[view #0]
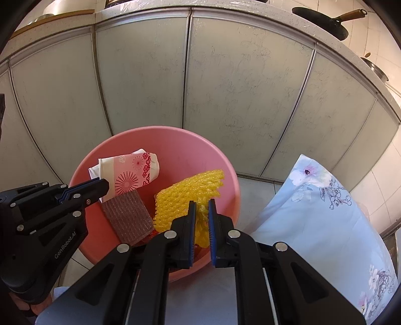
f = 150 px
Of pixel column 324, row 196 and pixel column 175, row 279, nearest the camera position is pixel column 175, row 279.
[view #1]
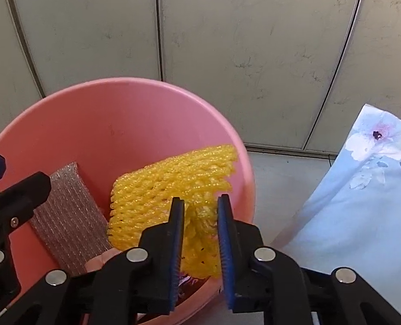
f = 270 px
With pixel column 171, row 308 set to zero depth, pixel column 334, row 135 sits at 0.609 m.
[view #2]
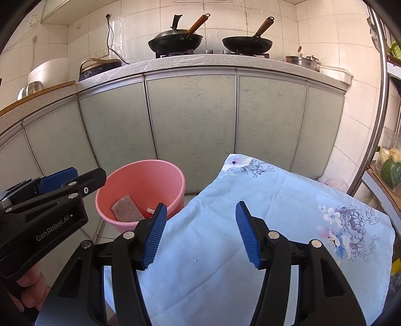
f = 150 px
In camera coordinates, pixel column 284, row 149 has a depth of 0.789 m.
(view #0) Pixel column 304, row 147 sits 0.562 m from the camera.
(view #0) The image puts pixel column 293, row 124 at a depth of 0.498 m.
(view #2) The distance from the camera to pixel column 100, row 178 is 0.127 m.
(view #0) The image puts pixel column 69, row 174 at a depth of 0.443 m.
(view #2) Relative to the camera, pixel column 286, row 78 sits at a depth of 0.564 m.
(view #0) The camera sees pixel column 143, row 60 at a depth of 0.413 m.
